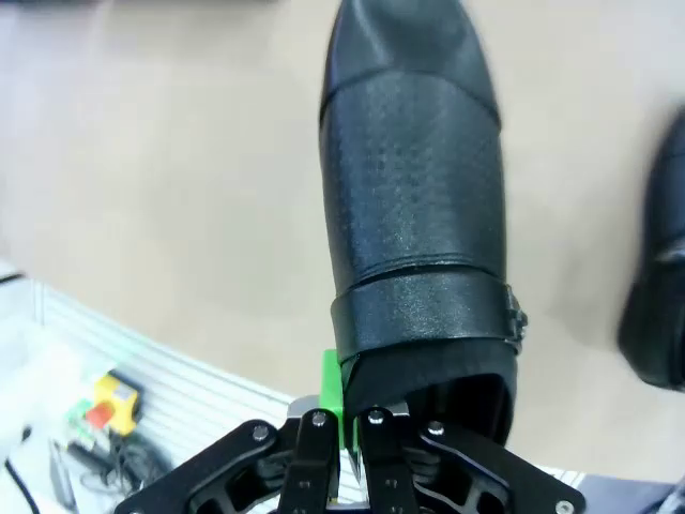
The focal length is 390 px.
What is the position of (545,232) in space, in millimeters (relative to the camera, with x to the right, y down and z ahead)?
(172, -26, 301)

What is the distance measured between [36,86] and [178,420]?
55.6cm

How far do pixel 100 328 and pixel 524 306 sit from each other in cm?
63.5

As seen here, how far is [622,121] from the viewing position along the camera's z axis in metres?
0.267

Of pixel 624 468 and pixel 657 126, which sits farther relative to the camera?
pixel 624 468

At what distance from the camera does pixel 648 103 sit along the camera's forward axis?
0.844 ft

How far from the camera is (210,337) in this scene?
1.224 feet

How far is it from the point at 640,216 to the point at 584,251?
0.228 feet

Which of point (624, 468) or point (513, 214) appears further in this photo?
point (624, 468)

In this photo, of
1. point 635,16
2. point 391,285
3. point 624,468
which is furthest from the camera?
point 624,468

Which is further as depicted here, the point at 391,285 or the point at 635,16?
the point at 635,16

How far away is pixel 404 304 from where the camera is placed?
0.117 m

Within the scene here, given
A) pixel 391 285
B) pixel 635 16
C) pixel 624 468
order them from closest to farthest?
pixel 391 285 < pixel 635 16 < pixel 624 468

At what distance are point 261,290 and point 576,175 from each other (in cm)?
30.0

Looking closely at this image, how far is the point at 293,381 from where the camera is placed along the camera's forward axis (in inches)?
14.51

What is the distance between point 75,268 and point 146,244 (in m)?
0.123

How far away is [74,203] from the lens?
369 mm

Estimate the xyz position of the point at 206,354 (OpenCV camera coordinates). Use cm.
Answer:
(-14.2, 9.5, 37.9)

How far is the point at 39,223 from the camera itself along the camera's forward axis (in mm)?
385

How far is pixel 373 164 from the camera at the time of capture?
12.9 cm

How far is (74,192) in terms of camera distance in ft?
1.202

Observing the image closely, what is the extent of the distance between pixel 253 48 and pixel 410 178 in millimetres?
264

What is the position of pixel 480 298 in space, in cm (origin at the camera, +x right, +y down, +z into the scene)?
(4.3, 1.1, 11.8)
